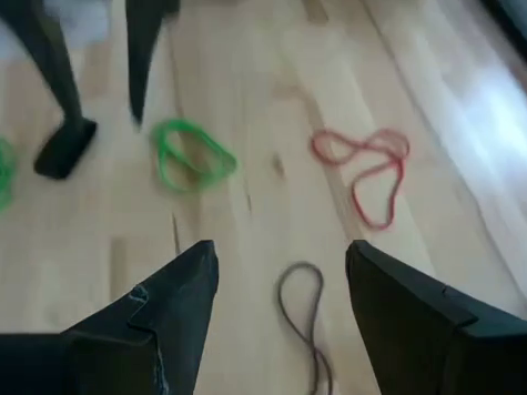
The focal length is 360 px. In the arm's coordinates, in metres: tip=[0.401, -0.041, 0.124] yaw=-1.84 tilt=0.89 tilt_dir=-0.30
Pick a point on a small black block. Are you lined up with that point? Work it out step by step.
Small black block: at (63, 150)
Where the gripper would land if it went straight down: (261, 334)
Error right in the picture ≈ -0.142 m
Error up in the picture ≈ 0.117 m
Picture right, in the arm's axes = (cos(yaw), sin(yaw)) = (cos(-1.84), sin(-1.84)) = (-0.266, -0.964)
Picture up, in the arm's axes = (-sin(yaw), cos(yaw)) = (0.964, -0.266)
Move = error right * picture right + error up * picture up = -0.142 * (-0.266, -0.964) + 0.117 * (0.964, -0.266) = (0.151, 0.106) m
New position = tip + move = (0.401, -0.041) + (0.151, 0.106) = (0.552, 0.065) m
Length of the move = sqrt(0.151^2 + 0.106^2) = 0.184 m
Lined up (within 0.02 m)? 0.184 >= 0.02, so no
